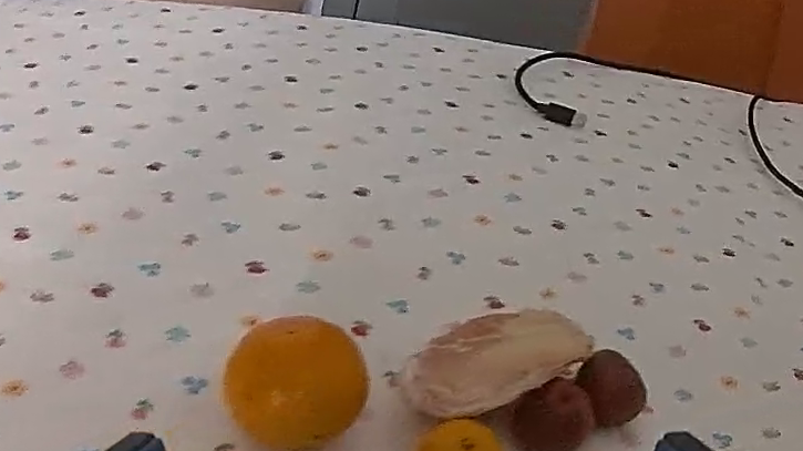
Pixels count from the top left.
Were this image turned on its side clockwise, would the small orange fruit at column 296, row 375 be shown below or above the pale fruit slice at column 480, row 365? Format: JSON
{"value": "above"}
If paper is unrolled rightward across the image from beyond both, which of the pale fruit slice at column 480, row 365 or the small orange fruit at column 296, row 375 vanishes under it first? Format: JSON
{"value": "the small orange fruit"}
